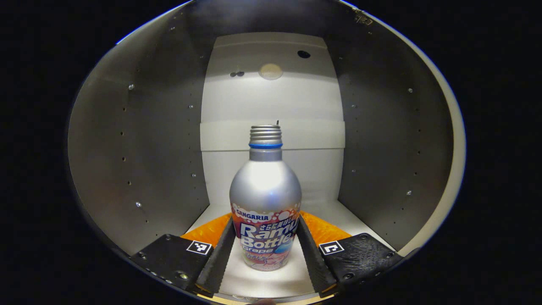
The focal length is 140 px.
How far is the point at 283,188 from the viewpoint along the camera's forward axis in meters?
0.087

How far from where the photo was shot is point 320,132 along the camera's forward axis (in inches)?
10.52

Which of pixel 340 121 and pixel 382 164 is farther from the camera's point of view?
pixel 340 121

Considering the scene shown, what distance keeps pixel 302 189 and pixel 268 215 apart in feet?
0.704

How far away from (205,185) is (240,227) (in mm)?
231

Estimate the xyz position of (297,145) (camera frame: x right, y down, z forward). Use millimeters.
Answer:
(53, -19, 266)

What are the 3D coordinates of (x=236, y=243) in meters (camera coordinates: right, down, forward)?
(-0.054, 0.163, 0.169)

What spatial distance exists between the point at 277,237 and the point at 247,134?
21.4 centimetres

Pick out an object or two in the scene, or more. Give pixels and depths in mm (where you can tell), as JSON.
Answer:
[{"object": "bottle", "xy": [265, 199], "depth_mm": 82}, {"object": "cabinet", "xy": [139, 161]}]

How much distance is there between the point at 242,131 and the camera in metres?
0.259

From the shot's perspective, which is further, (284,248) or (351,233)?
(351,233)

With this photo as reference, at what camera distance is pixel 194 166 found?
9.52 inches

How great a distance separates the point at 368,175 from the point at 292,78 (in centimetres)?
27.8

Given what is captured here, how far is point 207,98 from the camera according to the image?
253 millimetres

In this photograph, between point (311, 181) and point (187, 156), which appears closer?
point (187, 156)

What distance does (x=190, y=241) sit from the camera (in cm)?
6.5

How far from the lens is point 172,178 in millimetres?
172

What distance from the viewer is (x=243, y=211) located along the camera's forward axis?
0.281ft
